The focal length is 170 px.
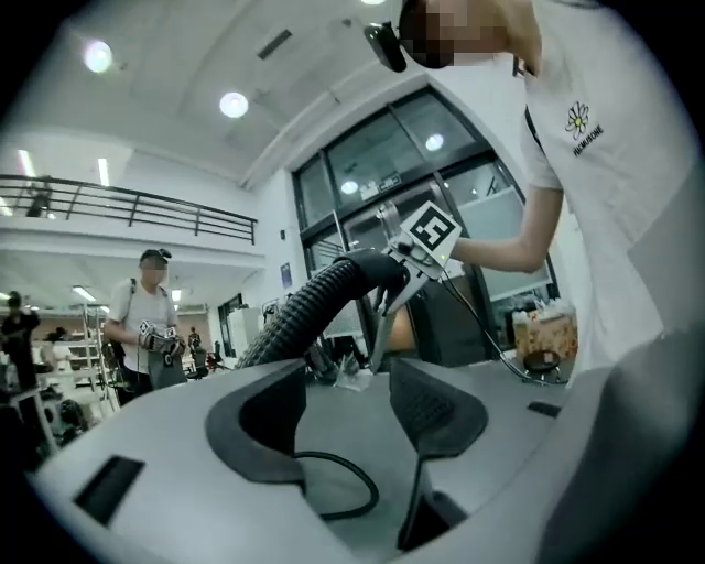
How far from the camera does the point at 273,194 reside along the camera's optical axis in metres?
3.626

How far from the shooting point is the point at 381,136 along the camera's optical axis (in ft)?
8.729

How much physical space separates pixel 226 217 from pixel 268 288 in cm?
199.1

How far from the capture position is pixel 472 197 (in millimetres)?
1891

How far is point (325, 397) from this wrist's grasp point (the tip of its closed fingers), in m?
2.455

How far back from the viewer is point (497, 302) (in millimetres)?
1762

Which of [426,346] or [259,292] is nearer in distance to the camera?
[426,346]

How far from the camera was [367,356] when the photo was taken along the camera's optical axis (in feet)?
9.096

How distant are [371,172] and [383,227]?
1.228m

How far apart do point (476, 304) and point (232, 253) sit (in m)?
4.376

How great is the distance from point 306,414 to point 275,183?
15.199 feet

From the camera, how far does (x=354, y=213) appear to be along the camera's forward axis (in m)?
2.764

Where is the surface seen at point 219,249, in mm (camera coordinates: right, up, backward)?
(-2612, 581, -2789)

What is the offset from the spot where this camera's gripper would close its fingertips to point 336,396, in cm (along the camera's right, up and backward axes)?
(-20.5, -151.1, -183.8)

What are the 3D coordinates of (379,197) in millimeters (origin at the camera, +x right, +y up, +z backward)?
(447, 1293, -2484)

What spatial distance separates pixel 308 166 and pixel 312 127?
98.2cm

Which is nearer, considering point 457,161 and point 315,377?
point 457,161

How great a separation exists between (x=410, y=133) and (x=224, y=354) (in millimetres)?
9682

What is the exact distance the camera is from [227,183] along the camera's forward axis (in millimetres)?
3449

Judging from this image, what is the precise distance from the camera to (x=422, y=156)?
2272mm

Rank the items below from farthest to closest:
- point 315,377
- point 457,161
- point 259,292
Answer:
1. point 259,292
2. point 315,377
3. point 457,161

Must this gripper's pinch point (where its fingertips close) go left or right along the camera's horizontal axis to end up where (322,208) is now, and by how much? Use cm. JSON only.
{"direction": "left", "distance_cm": 64.0}

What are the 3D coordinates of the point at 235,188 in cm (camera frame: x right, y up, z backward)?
(-312.3, 242.1, -363.5)

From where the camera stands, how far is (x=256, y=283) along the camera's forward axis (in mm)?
3872

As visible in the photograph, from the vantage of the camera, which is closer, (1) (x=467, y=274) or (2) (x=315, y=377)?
(1) (x=467, y=274)

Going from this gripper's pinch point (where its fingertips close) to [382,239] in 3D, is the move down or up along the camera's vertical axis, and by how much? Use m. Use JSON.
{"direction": "up", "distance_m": 0.665}

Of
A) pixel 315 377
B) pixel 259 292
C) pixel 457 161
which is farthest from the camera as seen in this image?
pixel 259 292
